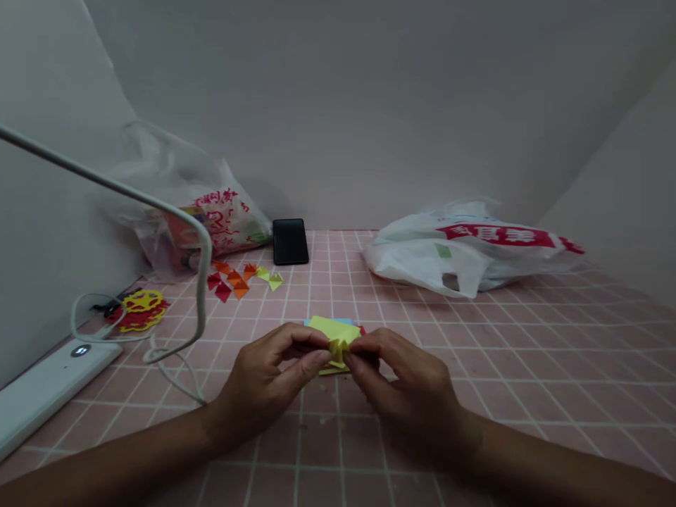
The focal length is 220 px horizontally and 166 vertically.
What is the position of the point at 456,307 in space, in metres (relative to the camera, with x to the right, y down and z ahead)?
(0.192, 0.119, 0.390)

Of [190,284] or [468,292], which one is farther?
[190,284]

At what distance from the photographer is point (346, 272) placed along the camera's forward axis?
18.10 inches

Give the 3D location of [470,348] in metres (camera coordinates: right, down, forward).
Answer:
(0.178, 0.173, 0.323)

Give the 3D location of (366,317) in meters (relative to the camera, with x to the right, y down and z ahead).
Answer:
(0.043, 0.134, 0.355)

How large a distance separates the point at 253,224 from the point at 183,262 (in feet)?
0.568

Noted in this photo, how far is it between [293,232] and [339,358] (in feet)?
1.280

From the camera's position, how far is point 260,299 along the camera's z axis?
0.374 metres

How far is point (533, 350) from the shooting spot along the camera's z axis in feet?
1.088

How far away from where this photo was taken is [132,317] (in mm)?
307

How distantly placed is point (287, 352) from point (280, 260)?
286mm

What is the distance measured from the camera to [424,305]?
15.39 inches

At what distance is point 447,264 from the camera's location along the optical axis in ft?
1.230

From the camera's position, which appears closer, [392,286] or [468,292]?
[468,292]

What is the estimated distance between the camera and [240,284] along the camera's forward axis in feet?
1.270

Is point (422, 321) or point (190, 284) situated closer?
point (422, 321)

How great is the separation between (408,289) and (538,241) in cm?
20.8

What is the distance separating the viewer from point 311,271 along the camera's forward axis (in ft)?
1.490

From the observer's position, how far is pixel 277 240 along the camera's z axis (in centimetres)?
50.3

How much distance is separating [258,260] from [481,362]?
0.438m

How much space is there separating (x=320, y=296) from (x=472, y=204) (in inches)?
18.81
